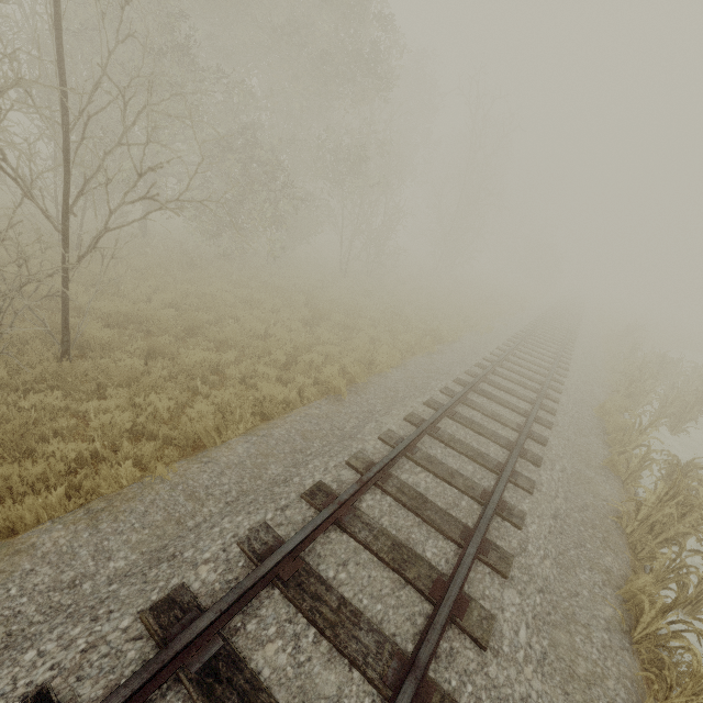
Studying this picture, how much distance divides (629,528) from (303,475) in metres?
5.73

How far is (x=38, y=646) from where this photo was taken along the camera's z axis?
8.77ft

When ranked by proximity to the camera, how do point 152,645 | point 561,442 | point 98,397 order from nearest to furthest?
1. point 152,645
2. point 98,397
3. point 561,442

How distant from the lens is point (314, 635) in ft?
10.4

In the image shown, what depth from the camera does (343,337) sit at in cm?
1160

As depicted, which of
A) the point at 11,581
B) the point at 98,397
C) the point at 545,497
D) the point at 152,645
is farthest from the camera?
the point at 98,397

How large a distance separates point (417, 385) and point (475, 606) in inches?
219

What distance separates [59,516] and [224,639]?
2.48 m

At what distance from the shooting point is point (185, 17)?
9.83 metres

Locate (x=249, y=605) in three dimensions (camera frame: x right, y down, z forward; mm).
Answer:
(-943, 2360, 3262)

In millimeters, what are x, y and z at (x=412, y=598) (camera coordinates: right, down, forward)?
(646, 2613, 3725)

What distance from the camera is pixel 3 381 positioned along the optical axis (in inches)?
217

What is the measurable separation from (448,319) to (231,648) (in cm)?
1631

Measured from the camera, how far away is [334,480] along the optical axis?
498 centimetres

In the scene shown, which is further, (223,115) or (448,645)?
(223,115)

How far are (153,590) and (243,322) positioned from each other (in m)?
8.17

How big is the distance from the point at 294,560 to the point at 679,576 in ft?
17.8

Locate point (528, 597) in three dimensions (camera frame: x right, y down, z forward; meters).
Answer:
(2.08, 2.88, 4.12)

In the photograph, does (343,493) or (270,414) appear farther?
(270,414)

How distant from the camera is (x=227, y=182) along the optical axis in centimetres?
1363

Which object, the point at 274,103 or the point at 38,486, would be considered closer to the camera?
the point at 38,486
